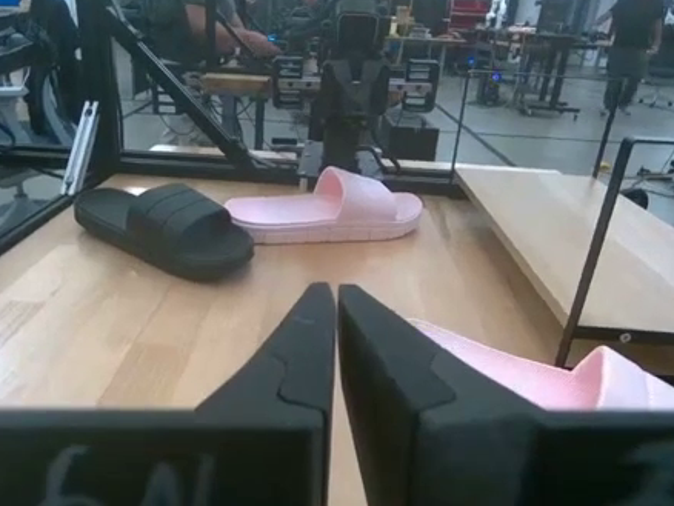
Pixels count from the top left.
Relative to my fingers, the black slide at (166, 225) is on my left.
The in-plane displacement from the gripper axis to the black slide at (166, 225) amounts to 0.133 metres to the left and 0.111 metres down.
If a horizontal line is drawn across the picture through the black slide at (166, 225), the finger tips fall below it.
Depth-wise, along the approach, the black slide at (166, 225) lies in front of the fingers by 0.349 metres.
